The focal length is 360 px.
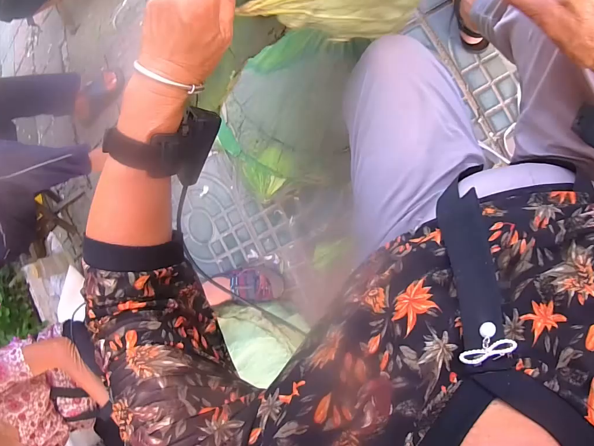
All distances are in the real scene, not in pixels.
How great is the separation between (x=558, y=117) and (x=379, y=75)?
213mm

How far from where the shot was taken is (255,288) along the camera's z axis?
0.872 metres

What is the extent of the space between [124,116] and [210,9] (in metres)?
0.111

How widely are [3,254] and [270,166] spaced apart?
0.874 metres

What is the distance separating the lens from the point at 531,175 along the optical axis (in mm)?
292

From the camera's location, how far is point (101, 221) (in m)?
0.268

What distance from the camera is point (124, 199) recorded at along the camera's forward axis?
0.264m

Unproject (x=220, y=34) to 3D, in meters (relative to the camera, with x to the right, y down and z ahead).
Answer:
(-0.062, -0.145, 0.249)

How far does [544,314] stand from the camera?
0.600 ft

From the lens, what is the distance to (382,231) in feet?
1.309

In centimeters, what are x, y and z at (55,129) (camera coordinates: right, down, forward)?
(-103.5, -34.9, 123.8)

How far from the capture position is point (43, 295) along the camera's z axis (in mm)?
1234

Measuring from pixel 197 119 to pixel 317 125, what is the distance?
44.3cm

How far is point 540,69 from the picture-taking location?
271 mm

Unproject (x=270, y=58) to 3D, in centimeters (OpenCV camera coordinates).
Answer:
(-6.0, -34.6, 70.6)

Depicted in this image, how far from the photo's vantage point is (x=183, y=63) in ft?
0.806
